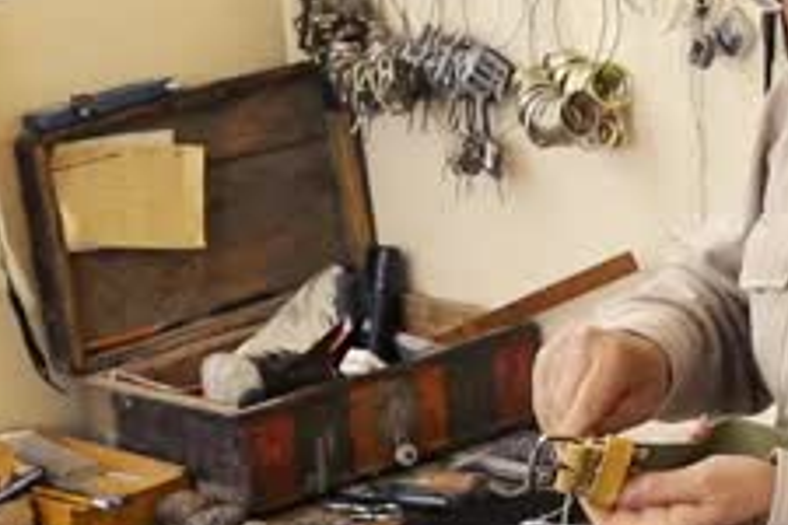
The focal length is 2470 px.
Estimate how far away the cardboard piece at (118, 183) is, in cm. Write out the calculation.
Edge pixels: (53, 188), (207, 188)
Actual size ≈ 22.2 cm
Apparent size = 207 − 53 = 154 px
Depth = focal length × actual size ÷ apparent size = 2470 × 22.2 ÷ 154 = 356.1 cm
